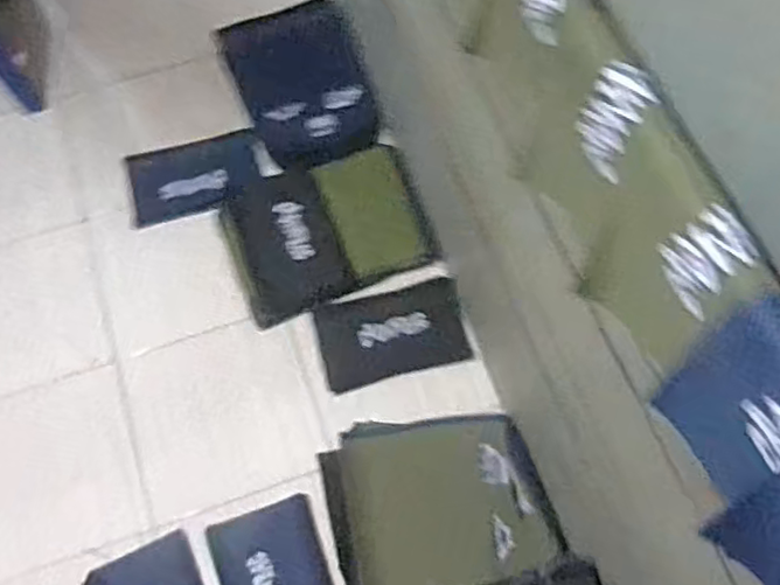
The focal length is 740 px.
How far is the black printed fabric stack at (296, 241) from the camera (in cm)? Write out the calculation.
Opposite edges: (255, 181), (309, 312)
Real size ≈ 33.7 cm
Size in pixels = √((309 - 255)² + (312 - 181)²) = 142 px
Depth = focal length · real size / size in pixels = 740 · 33.7 / 142 = 175.6 cm
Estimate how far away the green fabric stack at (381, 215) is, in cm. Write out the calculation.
Opposite edges: (352, 155), (400, 274)
Real size ≈ 31.1 cm
Size in pixels = √((400 - 352)² + (274 - 155)²) = 128 px
Depth = focal length · real size / size in pixels = 740 · 31.1 / 128 = 179.8 cm
